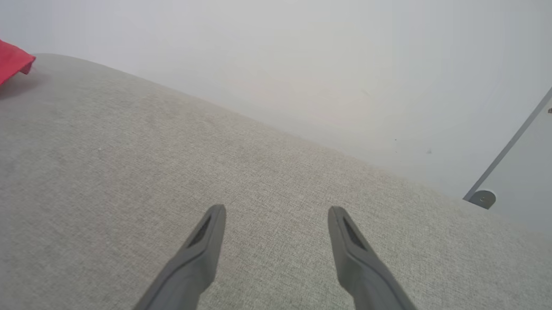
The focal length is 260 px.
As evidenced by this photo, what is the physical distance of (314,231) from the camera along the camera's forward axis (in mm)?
198

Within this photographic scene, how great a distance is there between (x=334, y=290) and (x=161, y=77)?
2.329ft

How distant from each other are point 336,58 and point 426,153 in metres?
0.251

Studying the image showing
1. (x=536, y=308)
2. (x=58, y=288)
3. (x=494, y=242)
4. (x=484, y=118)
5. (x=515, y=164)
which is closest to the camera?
(x=58, y=288)

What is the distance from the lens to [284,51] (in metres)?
0.530

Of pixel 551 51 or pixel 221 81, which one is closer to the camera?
pixel 551 51

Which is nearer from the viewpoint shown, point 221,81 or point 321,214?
point 321,214

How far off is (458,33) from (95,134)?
1.661 feet

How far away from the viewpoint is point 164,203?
0.195 metres

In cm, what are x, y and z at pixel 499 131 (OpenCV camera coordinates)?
(37.5, -4.0, 43.2)

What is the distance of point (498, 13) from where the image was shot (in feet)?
1.200

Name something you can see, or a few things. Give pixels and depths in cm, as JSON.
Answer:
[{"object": "pale wall", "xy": [305, 57], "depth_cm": 51.7}]

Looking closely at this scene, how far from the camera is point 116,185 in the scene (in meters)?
0.203

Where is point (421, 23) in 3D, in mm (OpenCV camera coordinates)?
(228, -206, 412)

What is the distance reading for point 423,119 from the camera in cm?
47.7

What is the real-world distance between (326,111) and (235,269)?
0.442 meters

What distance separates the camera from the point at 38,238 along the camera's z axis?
0.512 feet

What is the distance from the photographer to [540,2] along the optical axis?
33.9 centimetres
